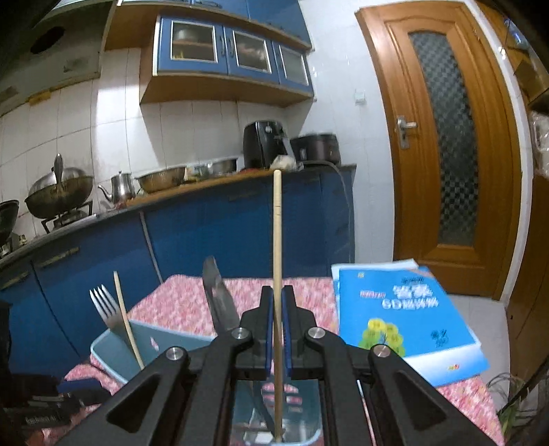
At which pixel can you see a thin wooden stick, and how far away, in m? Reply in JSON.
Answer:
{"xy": [125, 316], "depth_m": 0.156}

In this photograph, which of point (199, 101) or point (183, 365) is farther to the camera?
point (199, 101)

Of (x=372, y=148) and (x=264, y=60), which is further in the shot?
(x=372, y=148)

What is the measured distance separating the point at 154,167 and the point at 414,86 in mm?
1455

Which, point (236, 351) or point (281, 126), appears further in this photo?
point (281, 126)

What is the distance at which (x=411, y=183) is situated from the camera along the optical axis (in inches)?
38.82

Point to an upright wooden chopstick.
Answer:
(277, 233)

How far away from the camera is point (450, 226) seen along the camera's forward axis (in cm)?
90.1

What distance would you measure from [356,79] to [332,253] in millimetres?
1163

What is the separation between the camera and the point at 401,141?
3.117ft

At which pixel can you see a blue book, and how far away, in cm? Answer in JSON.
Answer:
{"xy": [399, 316], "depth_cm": 24.2}

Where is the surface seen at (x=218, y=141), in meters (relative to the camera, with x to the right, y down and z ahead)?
(-0.341, -0.500, 1.201)

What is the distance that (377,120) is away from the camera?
111.1 cm

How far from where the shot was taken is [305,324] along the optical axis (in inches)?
2.95

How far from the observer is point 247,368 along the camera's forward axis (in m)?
0.057

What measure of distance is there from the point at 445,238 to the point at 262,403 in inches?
50.67

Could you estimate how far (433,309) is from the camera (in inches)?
9.28

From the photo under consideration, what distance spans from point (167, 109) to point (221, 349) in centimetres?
125.5

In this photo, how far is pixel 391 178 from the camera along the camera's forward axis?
46.01 inches

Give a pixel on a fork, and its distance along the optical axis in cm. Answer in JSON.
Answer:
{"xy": [101, 302], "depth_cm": 14.7}

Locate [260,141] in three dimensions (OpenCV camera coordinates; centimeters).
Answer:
(-7.0, -42.0, 104.0)
